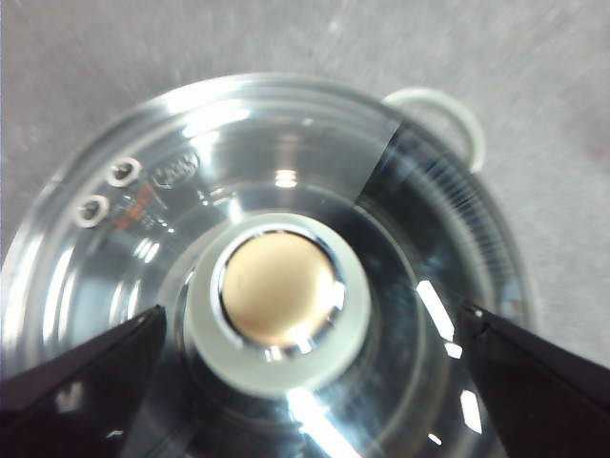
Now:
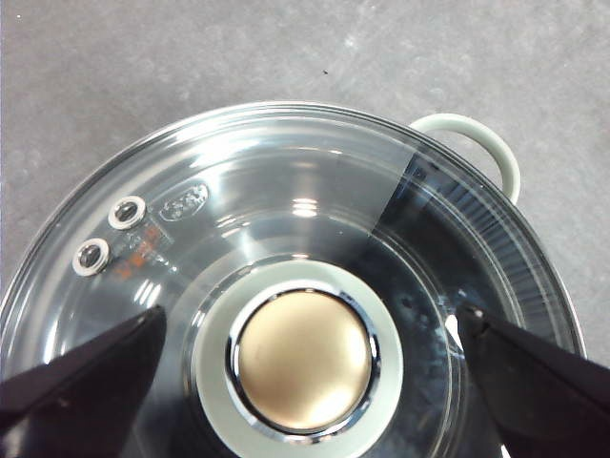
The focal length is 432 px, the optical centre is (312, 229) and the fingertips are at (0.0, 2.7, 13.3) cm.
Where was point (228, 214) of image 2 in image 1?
[218, 183]
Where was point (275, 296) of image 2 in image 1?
[255, 236]
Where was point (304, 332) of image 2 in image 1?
[279, 266]
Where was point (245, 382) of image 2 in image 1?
[229, 306]
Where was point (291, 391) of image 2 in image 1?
[268, 313]
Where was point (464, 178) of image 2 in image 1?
[443, 155]
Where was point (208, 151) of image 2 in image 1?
[198, 120]
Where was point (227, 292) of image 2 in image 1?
[214, 241]
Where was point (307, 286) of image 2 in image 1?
[284, 229]
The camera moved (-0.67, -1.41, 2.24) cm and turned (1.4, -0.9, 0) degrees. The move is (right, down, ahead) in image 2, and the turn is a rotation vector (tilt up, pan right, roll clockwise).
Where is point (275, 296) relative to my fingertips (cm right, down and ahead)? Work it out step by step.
Same point in image 1: (255, 236)
Lens distortion: small
With the camera's turn undone = (255, 236) rotated by (-1.4, 0.9, 0) degrees = (262, 247)
Parallax in y = 247 - 296 = -49 px
Pixels from centre = 247 - 229 = 18 px
Depth = (focal length * move down - pixels from centre * move ahead) / parallax = (432 * (-1.41) - 18 * 2.24) / (-49) = (-609.12 - 40.32) / (-49) = -649.44 / (-49) = 13.3 cm
Right of the camera = (x - centre x) * depth / focal length = (275 - 312) * 13.3 / 432 = -1.1 cm
Down from the camera = (y - centre y) * depth / focal length = (296 - 229) * 13.3 / 432 = 2.1 cm
From the fingertips = (right, down, depth) - fingertips = (-1.1, 2.1, 13.3) - (0.0, 2.7, 13.3) = (-1.1, -0.6, 0.0) cm
Between the fingers? yes
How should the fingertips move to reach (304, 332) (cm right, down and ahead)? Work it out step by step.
Same point in image 1: (279, 266)
Lens distortion: small
With the camera's turn undone = (279, 266) rotated by (-1.4, 0.9, 0) degrees = (286, 277)
Parallax in y = 277 - 332 = -55 px
Pixels from centre = 277 - 229 = 48 px
Depth = (focal length * move down - pixels from centre * move ahead) / parallax = (432 * (-1.41) - 48 * 2.24) / (-55) = (-609.12 - 107.52) / (-55) = -716.64 / (-55) = 13.0 cm
Right of the camera = (x - centre x) * depth / focal length = (304 - 312) * 13.0 / 432 = -0.2 cm
Down from the camera = (y - centre y) * depth / focal length = (332 - 229) * 13.0 / 432 = 3.1 cm
From the fingertips = (right, down, depth) - fingertips = (-0.2, 3.1, 13.0) - (0.0, 2.7, 13.3) = (-0.2, 0.4, -0.3) cm
Between the fingers? yes
